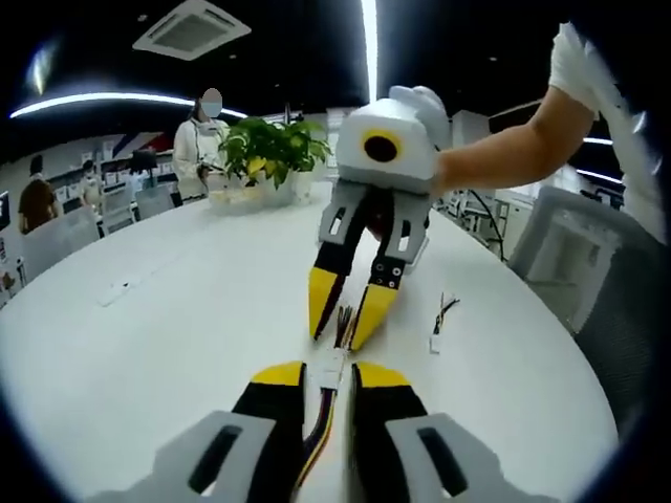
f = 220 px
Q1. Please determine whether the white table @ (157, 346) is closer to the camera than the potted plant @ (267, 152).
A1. Yes.

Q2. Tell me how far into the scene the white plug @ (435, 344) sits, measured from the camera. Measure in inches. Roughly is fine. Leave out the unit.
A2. 6

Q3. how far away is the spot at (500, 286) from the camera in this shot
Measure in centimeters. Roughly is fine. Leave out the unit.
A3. 24

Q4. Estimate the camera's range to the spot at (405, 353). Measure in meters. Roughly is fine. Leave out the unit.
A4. 0.15

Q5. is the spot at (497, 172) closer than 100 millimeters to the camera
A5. No.

